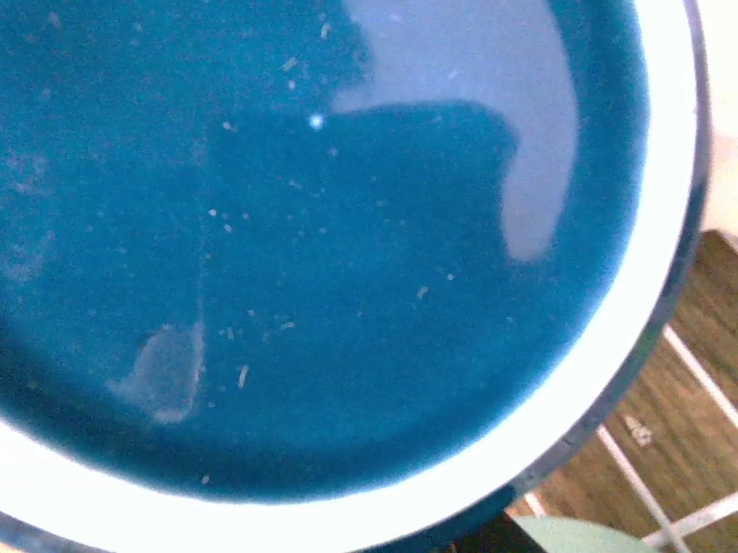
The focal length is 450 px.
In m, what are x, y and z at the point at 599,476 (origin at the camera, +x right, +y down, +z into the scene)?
(0.077, 0.066, 0.147)

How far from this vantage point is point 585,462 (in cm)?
14.8

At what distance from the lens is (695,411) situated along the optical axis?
0.142m

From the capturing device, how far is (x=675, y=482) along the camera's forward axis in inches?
5.58

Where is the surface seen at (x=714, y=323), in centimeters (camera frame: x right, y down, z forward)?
(11.1, 1.5, 14.3)

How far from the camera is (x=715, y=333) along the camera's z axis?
0.142 meters

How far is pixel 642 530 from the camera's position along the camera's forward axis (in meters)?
0.142

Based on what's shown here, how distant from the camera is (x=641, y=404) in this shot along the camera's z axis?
146 millimetres

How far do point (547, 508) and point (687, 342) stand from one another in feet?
0.235

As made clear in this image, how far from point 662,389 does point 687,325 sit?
2.3cm

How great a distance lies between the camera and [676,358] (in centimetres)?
14.4

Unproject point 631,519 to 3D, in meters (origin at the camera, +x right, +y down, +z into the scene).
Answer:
(0.085, 0.078, 0.143)

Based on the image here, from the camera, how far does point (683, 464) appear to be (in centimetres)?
14.1

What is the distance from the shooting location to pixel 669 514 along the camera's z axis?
141 millimetres
